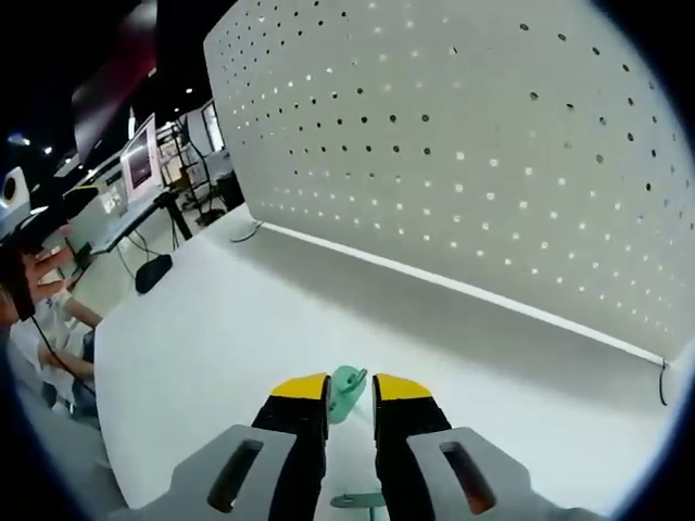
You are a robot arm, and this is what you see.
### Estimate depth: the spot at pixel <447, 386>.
Approx. 13.9cm.

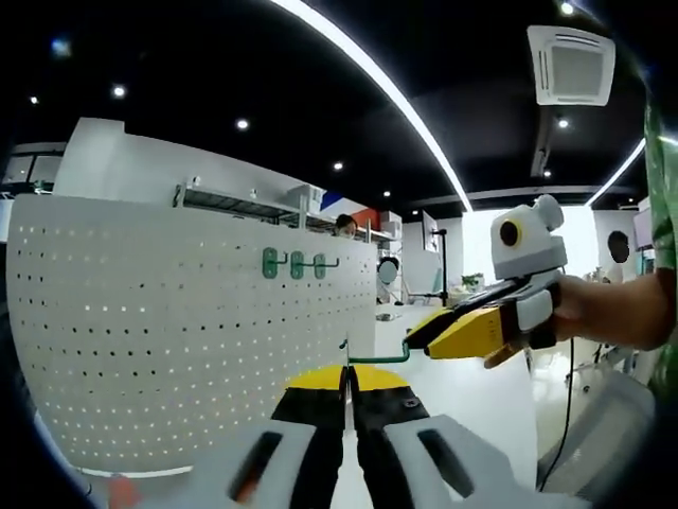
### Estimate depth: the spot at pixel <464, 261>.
Approx. 495.9cm.

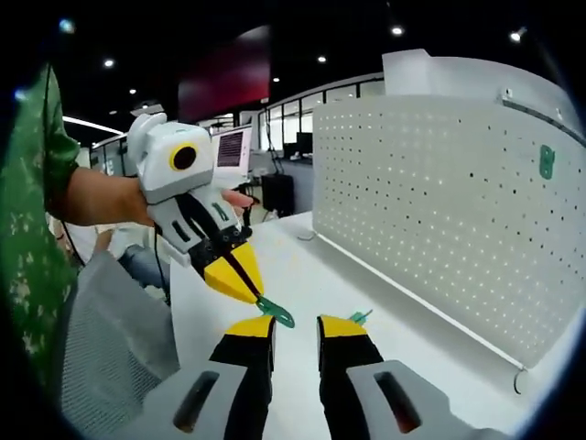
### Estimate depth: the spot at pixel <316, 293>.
Approx. 36.2cm.

